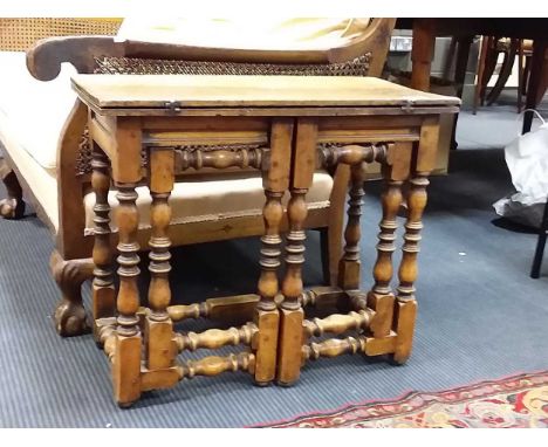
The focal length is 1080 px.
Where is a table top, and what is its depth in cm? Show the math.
Location: (244, 93)
Endpoints: (75, 89), (458, 100)
Span in the image = √((458 − 75)² + (100 − 89)²) = 383 px
Real span ≈ 75.8 cm
Depth = focal length × real span ÷ span in the image = 1080 × 75.8 ÷ 383 = 213.7 cm
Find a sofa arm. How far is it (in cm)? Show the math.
Location: (111, 47)
Endpoints: (27, 57), (389, 43)
Span in the image = √((389 − 27)² + (57 − 43)²) = 362 px
Real span ≈ 76.8 cm
Depth = focal length × real span ÷ span in the image = 1080 × 76.8 ÷ 362 = 229.1 cm
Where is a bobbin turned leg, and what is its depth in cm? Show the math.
Location: (128, 262)
Endpoints: (128, 117), (128, 405)
Span in the image = 405 − 117 = 288 px
Real span ≈ 55.9 cm
Depth = focal length × real span ÷ span in the image = 1080 × 55.9 ÷ 288 = 209.6 cm
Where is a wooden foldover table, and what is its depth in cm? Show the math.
Location: (283, 166)
Endpoints: (94, 279), (456, 110)
Span in the image = √((456 − 94)² + (279 − 110)²) = 400 px
Real span ≈ 80.0 cm
Depth = focal length × real span ÷ span in the image = 1080 × 80.0 ÷ 400 = 216.0 cm
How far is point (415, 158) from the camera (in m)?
2.244
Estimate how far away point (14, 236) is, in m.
3.117
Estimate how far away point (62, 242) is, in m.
2.368
